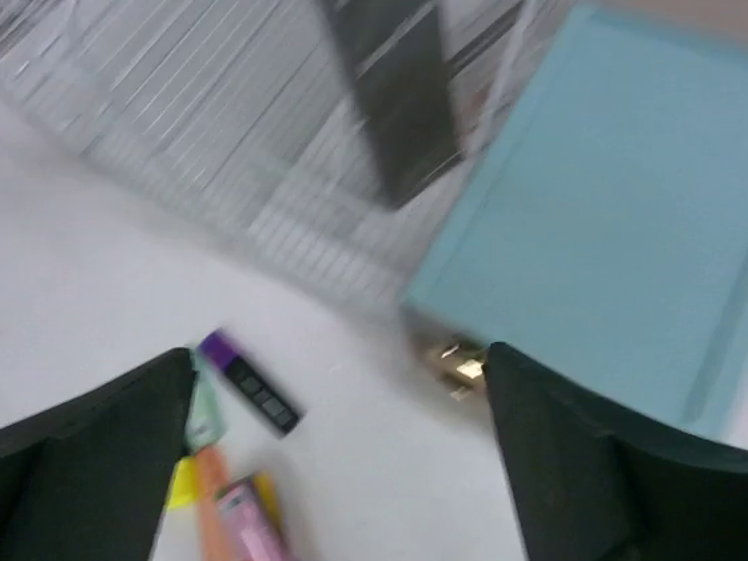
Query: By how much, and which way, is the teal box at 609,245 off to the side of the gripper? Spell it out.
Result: Right by fourteen centimetres
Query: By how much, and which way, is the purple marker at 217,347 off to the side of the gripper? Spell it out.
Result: Left by eleven centimetres
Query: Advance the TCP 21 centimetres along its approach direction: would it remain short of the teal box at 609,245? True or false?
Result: False
